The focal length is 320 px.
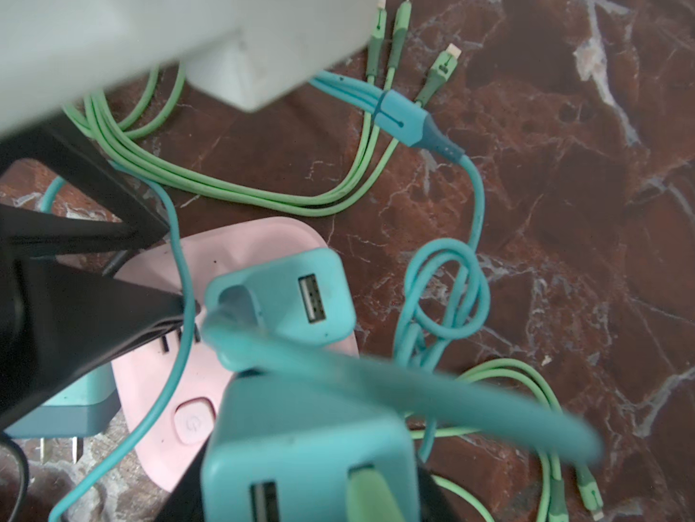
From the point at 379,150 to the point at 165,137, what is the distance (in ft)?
0.364

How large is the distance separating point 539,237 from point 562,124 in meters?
0.064

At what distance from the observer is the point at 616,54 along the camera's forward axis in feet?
0.716

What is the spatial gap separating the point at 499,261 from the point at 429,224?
4.5 cm

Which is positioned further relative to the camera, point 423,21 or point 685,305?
point 685,305

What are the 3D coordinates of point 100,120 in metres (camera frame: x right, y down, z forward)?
(-0.115, -0.061, 0.135)

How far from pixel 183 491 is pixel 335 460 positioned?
0.030m

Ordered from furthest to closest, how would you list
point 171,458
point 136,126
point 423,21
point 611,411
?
point 611,411 > point 423,21 > point 136,126 > point 171,458

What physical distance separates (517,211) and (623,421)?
12.9 centimetres

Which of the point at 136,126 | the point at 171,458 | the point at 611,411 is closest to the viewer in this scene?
the point at 171,458

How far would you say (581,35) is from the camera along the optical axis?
21.3cm

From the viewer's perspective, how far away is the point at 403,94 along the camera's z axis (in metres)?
0.183

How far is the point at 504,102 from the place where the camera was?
199 mm

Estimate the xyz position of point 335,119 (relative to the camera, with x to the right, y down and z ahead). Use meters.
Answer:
(-0.008, -0.071, 0.173)

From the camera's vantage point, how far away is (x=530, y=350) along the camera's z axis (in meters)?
0.199

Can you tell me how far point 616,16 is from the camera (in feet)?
0.719

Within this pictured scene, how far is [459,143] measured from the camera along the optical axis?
7.53 inches

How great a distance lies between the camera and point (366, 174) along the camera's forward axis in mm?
176

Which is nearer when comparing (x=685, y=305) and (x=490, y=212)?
(x=490, y=212)

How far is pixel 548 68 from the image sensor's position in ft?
0.678

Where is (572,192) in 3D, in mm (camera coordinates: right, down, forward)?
(128, -37, 208)

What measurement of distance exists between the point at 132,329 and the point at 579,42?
0.887 ft

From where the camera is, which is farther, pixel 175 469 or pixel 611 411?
pixel 611 411
